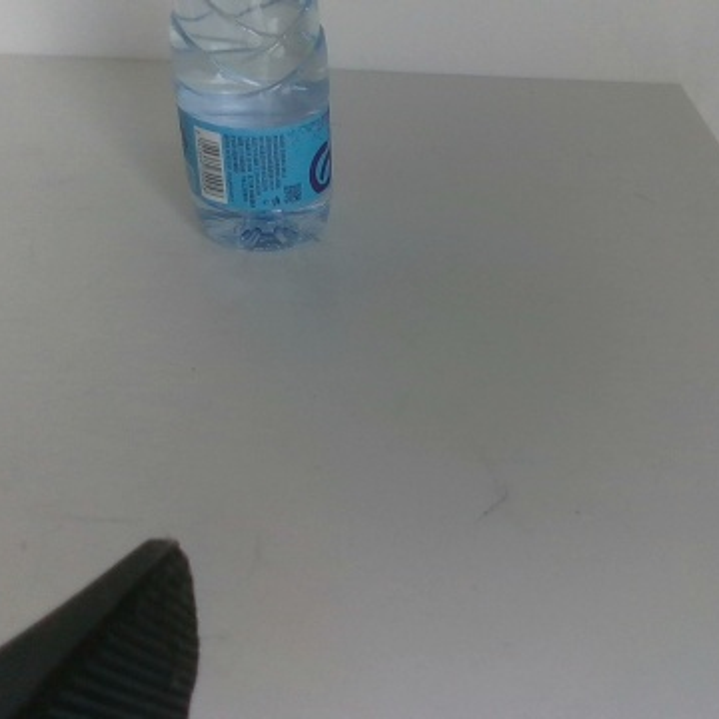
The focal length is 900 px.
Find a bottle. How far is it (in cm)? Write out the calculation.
Location: (250, 48)
Edges: (181, 126), (329, 121)
Size in pixels = √((329 - 181)² + (126 - 121)²) = 148 px
Actual size ≈ 6.4 cm
Distance from the camera = focal length · actual size / size in pixels = 900 · 6.4 / 148 = 38.9 cm
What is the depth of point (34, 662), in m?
0.08
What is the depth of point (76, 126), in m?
0.52
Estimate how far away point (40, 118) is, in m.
0.53
